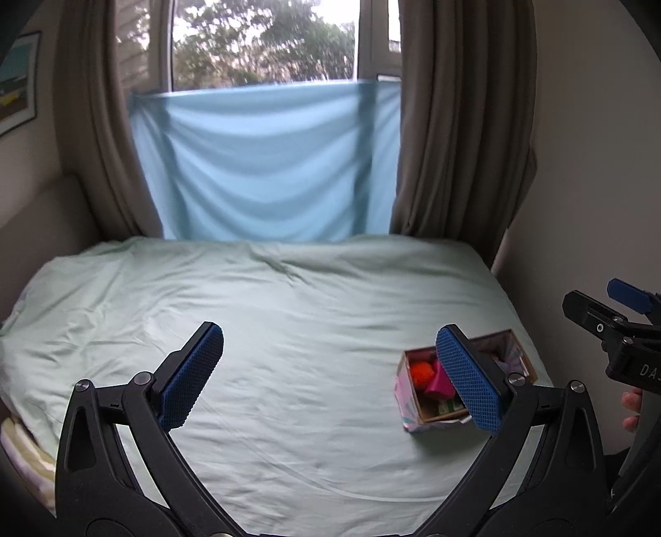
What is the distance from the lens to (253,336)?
0.651 m

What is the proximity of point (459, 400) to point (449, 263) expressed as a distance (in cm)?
52.2

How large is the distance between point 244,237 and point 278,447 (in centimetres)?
101.7

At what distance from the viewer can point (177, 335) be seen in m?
0.623

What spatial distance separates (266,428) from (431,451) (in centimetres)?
36.5

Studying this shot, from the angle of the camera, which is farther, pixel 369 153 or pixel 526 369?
pixel 369 153

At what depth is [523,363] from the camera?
44.5 cm

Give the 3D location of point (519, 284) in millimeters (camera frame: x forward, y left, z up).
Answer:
(841, -788, -127)

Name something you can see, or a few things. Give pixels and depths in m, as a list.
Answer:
- pale green bedsheet (268, 330): 0.669 m

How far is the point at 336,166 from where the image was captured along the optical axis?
1.050m

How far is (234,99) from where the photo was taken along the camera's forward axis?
0.864 metres

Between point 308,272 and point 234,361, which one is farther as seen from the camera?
point 308,272

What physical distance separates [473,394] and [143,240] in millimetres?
1302

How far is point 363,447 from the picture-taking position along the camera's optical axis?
1.364ft

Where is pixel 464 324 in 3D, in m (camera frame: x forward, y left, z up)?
(0.664, -0.399, -0.212)

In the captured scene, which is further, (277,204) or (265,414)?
(277,204)

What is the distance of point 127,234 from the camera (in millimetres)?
984

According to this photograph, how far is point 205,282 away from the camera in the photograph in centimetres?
80.4
